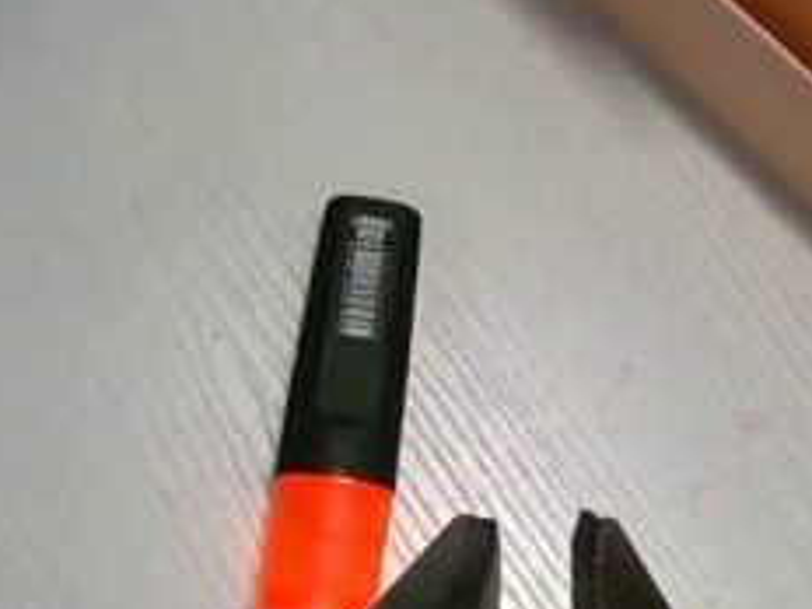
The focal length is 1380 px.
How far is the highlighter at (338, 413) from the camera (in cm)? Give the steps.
Physical size ≈ 2.6 cm
Edge pixels: (287, 406), (401, 423)
Apparent size = √((401 - 287)² + (423 - 406)²) = 115 px
Distance = focal length × physical size / apparent size = 1380 × 2.6 / 115 = 31.2 cm
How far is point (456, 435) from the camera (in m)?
0.333
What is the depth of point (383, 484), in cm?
31.2
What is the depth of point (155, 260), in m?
0.331
